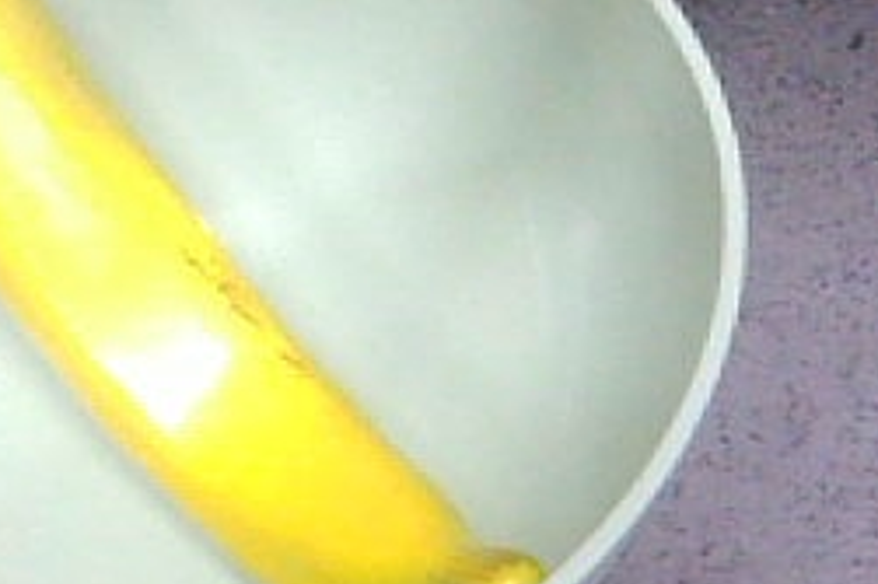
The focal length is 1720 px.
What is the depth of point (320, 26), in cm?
34.7
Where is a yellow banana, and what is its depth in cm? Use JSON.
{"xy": [131, 298], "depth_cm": 30.4}
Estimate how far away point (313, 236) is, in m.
0.36
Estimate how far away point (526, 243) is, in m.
0.33
